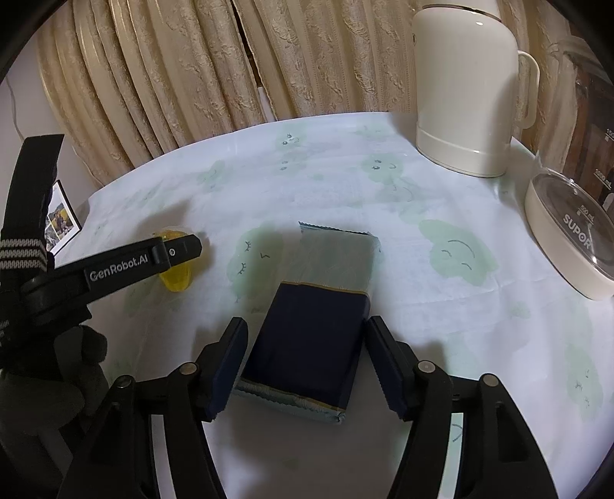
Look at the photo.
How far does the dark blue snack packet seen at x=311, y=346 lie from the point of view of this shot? Approximately 10.5 cm.
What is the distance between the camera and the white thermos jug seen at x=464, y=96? Approximately 14.0 cm.
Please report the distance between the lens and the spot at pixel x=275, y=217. Approximately 20.3 cm.
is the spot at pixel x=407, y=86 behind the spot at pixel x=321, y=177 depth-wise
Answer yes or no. Yes.
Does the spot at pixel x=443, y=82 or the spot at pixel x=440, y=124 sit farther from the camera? The spot at pixel x=440, y=124.
